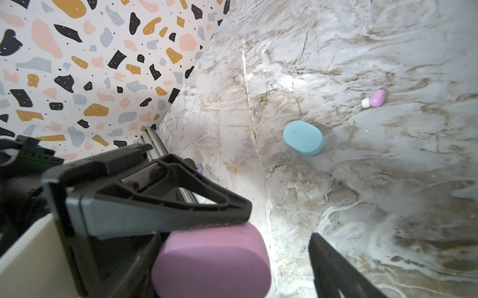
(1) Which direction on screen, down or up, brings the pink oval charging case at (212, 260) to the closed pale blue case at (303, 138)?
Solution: up
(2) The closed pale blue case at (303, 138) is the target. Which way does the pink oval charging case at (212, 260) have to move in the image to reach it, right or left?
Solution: right
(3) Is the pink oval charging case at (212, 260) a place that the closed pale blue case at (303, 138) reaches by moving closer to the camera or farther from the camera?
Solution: closer
